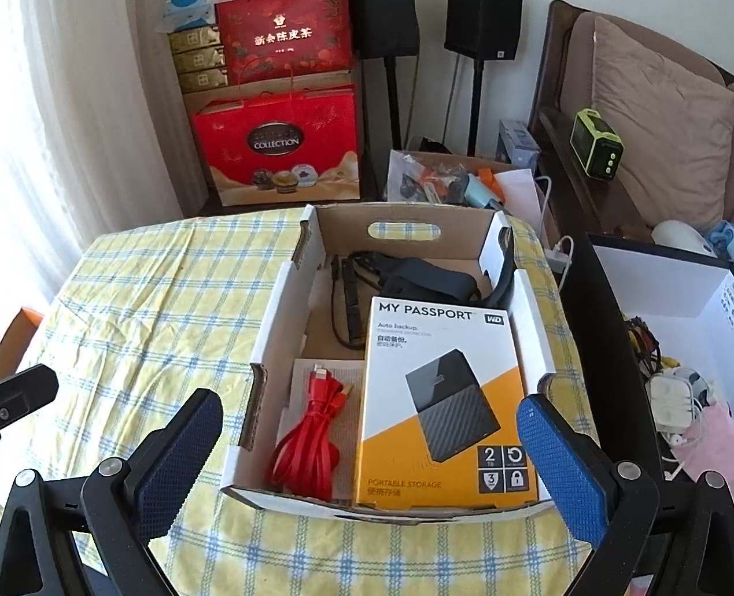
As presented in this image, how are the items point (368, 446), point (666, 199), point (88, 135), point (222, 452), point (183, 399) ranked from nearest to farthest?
point (368, 446)
point (222, 452)
point (183, 399)
point (88, 135)
point (666, 199)

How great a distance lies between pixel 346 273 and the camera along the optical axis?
0.326 metres

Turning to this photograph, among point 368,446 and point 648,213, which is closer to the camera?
point 368,446

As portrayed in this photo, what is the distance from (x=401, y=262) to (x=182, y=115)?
0.674 meters

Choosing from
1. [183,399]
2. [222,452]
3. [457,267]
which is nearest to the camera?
[222,452]

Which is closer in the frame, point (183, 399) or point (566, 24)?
point (183, 399)

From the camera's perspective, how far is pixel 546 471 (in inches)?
3.17

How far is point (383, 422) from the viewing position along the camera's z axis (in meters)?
0.188

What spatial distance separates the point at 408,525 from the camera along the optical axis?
0.189 meters

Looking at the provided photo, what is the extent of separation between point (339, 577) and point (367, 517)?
0.200ft

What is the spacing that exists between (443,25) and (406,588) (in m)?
1.115

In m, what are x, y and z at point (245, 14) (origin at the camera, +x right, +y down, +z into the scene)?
(-0.249, -0.573, 0.519)

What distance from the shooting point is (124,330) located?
0.998ft

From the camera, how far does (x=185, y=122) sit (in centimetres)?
67.2

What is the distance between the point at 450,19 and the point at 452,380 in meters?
0.906

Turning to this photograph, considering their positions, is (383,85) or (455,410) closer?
(455,410)

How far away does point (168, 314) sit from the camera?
1.044 feet

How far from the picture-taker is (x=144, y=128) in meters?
0.500

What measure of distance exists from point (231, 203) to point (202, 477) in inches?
26.58

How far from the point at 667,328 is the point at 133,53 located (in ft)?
3.115

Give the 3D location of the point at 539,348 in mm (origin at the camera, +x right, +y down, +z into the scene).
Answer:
(109, 32, 204)

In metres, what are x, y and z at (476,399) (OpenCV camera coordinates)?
(0.066, 0.061, 0.201)

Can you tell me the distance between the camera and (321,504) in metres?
0.149
